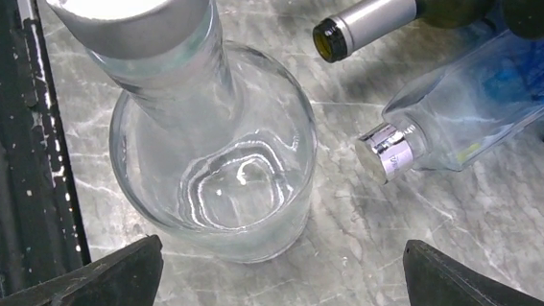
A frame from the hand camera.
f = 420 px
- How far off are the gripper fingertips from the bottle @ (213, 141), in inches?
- About 1.8 inches from the bottle @ (213, 141).
